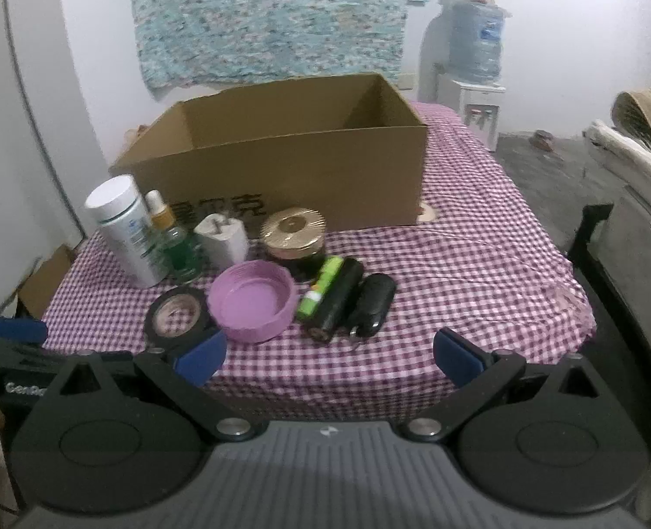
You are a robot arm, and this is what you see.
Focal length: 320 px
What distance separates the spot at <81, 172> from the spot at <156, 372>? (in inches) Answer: 52.1 inches
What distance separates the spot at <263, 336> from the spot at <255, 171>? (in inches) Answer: 5.8 inches
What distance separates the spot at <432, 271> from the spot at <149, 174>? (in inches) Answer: 11.5 inches
